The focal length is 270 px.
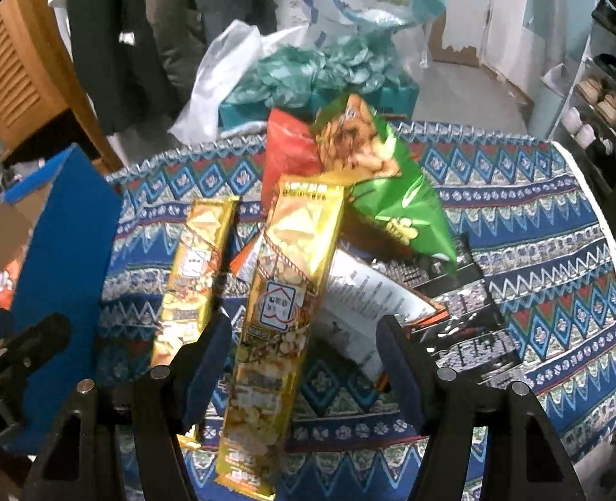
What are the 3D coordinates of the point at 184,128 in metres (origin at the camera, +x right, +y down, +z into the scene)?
(-0.234, -0.232, 0.442)

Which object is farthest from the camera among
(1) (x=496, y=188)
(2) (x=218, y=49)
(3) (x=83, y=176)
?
(2) (x=218, y=49)

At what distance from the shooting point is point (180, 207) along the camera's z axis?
26.3cm

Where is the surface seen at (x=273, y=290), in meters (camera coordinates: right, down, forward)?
(-0.018, 0.021, 0.141)

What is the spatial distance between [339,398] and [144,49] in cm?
62.6

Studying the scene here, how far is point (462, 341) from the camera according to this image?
0.552 feet

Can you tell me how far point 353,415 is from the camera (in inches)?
6.82

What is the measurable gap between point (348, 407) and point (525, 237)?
9.98 inches

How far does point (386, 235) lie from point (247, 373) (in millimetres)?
118

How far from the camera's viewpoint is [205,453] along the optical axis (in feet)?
0.505

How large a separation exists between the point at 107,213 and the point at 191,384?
292mm

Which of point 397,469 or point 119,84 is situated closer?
point 397,469

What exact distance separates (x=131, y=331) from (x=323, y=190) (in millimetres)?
201

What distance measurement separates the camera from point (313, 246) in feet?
0.457

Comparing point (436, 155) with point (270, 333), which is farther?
point (436, 155)

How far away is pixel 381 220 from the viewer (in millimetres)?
161

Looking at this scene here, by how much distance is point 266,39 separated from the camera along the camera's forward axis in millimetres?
392

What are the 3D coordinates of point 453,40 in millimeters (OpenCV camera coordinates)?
(868, -1243, 1080)

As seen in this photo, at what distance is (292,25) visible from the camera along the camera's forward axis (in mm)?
487

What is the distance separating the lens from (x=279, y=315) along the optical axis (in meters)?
0.138

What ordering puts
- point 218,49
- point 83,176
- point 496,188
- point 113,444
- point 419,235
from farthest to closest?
point 218,49 > point 496,188 > point 83,176 > point 419,235 > point 113,444

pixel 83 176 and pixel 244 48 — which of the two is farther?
pixel 244 48

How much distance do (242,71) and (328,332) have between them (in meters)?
0.421
